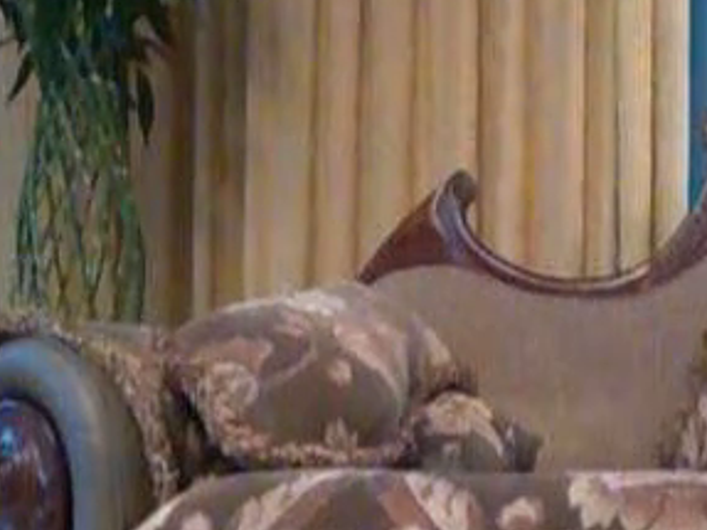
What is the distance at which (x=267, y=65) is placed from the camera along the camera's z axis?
2783 mm

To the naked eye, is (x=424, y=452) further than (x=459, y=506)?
Yes

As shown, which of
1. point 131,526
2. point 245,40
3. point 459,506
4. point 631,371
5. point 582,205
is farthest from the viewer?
point 245,40

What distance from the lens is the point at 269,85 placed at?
2776mm

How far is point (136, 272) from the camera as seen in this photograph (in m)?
2.302

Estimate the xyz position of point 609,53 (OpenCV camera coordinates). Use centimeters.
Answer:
(75.0, -46.3, 230.5)

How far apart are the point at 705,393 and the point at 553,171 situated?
3.711 feet

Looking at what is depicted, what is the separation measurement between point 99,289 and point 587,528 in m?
1.772

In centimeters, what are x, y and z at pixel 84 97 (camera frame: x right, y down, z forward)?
(-65.4, -30.5, 218.8)

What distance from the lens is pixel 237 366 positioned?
1096 millimetres

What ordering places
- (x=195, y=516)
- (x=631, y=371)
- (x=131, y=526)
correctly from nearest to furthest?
1. (x=195, y=516)
2. (x=131, y=526)
3. (x=631, y=371)

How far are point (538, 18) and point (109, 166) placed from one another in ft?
4.076

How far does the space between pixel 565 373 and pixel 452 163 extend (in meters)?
0.959

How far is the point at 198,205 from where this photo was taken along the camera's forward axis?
287.0 cm

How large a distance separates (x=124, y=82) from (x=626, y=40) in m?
1.381

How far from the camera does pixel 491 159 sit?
8.036 feet

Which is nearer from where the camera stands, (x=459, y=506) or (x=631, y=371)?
(x=459, y=506)

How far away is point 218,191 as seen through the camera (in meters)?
2.842

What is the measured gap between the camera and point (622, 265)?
227.6cm

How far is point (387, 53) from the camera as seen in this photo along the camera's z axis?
2.619 m

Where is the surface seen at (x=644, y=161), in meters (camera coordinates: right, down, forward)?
(0.844, -0.228, 2.253)

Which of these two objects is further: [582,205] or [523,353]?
[582,205]

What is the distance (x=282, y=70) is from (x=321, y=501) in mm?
1983
